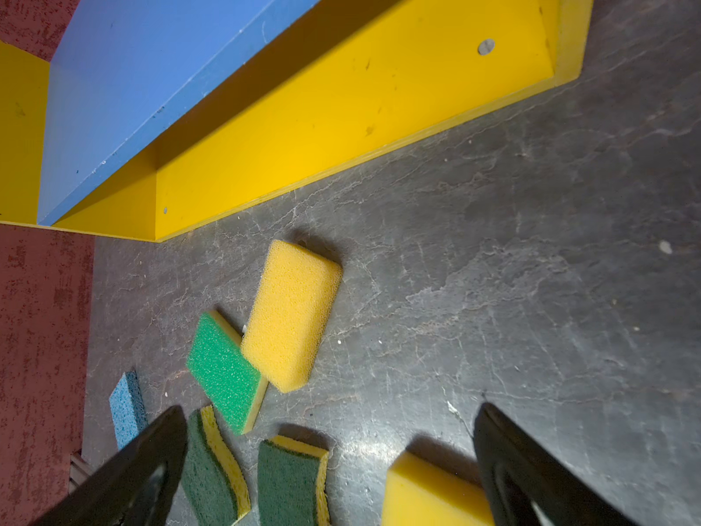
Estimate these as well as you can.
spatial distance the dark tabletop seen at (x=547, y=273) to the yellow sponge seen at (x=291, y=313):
183 millimetres
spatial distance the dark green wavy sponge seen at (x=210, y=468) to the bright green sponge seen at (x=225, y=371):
94 millimetres
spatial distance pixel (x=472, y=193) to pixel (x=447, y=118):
51 millimetres
